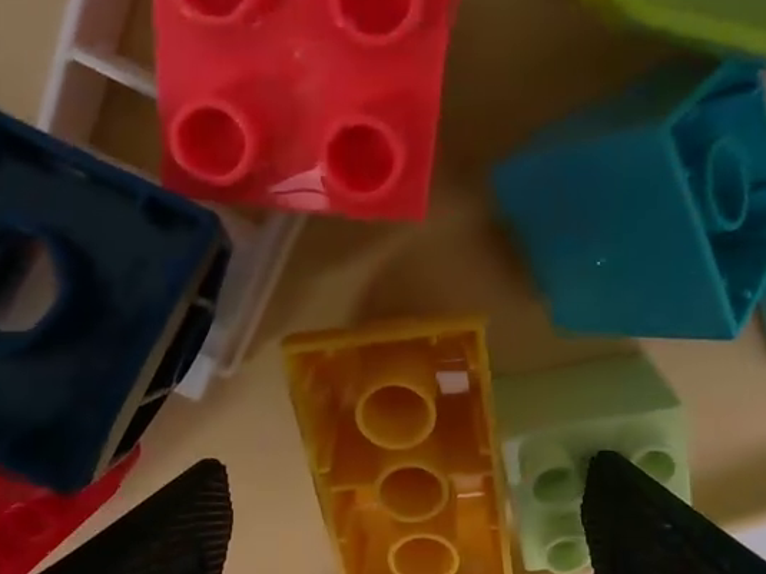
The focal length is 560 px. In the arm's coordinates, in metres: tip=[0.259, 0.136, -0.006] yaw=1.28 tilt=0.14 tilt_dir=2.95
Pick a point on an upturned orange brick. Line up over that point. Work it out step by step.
Upturned orange brick: pixel (411, 493)
Going straight down, the gripper lands at: (408, 487)
Offset right in the image ~ 0.001 m
Offset up in the image ~ 0.004 m
Image right, in the arm's axes = (cos(yaw), sin(yaw)) = (cos(1.28), sin(1.28)) = (0.287, 0.958)
Image up, in the arm's axes = (-sin(yaw), cos(yaw)) = (-0.958, 0.287)
Move = offset right * image right + offset up * image up = 0.001 * (0.287, 0.958) + 0.004 * (-0.958, 0.287) = (-0.004, 0.002) m
Goal = tip + move = (0.259, 0.136) + (-0.004, 0.002) = (0.255, 0.138) m
Distance to move = sqrt((-0.004)**2 + 0.002**2) = 0.004 m
Lined up to begin with (within 0.02 m)? 0.004 < 0.02, so yes
